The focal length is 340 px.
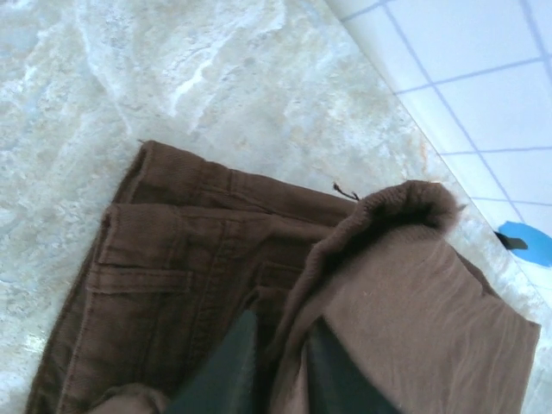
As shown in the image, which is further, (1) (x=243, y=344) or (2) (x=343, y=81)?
(2) (x=343, y=81)

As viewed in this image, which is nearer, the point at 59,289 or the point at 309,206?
the point at 59,289

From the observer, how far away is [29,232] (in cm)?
16.8

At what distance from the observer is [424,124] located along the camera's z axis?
0.290 meters

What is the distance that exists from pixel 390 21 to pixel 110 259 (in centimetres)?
22.5

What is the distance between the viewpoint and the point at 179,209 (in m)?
0.186

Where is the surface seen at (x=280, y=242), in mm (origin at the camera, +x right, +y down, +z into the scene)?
(4, 22, 225)

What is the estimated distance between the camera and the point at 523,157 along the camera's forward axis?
10.25 inches

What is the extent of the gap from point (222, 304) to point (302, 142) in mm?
122

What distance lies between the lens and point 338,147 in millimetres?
255

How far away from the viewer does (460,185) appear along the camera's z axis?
0.334 m

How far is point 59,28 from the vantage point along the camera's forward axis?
6.49 inches

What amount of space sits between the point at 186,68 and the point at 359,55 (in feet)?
0.440

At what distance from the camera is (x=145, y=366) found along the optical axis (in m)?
0.187

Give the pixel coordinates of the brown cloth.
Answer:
(388, 293)

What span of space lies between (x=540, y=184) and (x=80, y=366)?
1.137ft

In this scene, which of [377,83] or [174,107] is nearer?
[174,107]

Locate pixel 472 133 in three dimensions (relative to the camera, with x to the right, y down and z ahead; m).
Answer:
(0.158, -0.062, 0.269)
